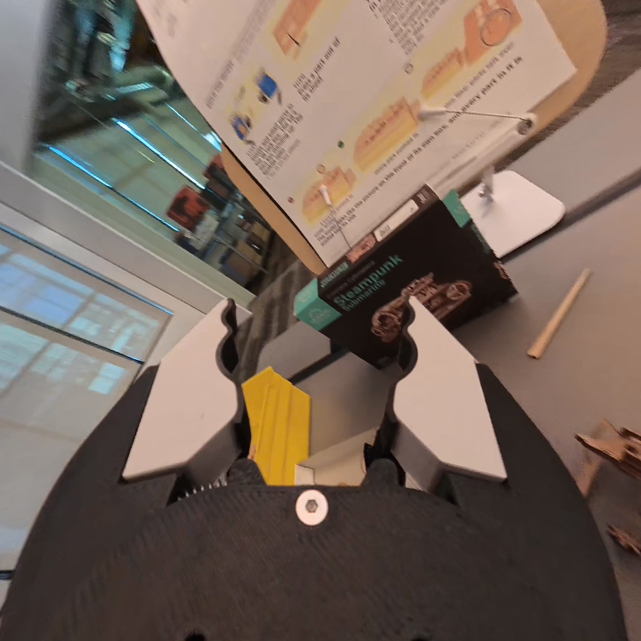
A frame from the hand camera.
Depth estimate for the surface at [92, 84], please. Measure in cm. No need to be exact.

307cm

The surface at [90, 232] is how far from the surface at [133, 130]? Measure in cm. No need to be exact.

288cm

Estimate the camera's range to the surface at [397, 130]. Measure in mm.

278mm

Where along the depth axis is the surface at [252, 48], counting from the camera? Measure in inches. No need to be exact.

11in

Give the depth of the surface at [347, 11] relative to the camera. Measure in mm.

243mm

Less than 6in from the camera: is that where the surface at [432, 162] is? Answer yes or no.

no

